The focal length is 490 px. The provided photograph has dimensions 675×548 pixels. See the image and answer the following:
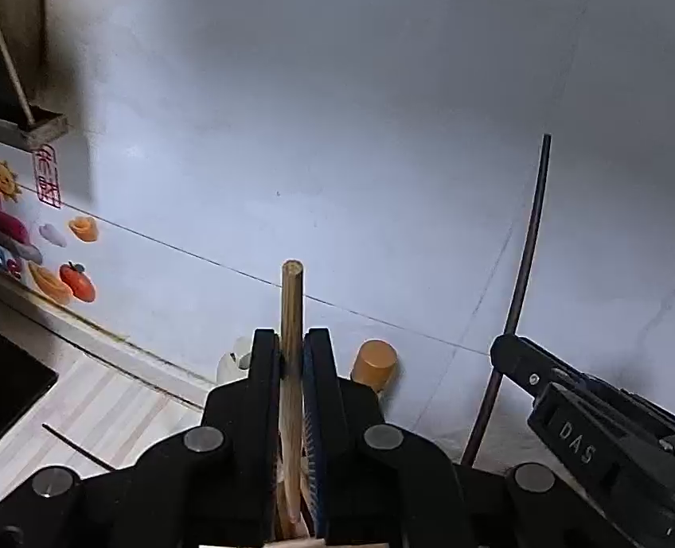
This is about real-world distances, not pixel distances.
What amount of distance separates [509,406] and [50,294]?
550mm

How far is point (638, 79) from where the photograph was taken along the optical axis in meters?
0.241

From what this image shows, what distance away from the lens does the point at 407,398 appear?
0.445 meters

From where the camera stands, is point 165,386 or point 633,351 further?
point 165,386

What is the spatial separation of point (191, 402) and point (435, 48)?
462 millimetres

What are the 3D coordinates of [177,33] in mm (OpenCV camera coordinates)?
(-116, -175, 304)

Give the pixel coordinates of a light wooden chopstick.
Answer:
[292,300]

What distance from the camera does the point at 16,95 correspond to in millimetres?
283

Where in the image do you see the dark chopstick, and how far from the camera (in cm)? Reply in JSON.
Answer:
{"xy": [535, 232], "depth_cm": 31.6}

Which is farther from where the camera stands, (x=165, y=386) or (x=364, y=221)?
(x=165, y=386)

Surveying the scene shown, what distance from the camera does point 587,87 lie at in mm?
255

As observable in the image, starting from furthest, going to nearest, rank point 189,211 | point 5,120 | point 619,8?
point 189,211, point 5,120, point 619,8

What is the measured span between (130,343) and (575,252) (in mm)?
481

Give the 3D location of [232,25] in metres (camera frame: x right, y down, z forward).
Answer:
(-0.071, -0.171, 0.291)

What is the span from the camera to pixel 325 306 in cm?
41.3

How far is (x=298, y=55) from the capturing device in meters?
0.294

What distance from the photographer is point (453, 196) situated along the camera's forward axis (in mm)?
324

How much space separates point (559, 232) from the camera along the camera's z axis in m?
0.315

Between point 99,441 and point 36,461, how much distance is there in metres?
0.080
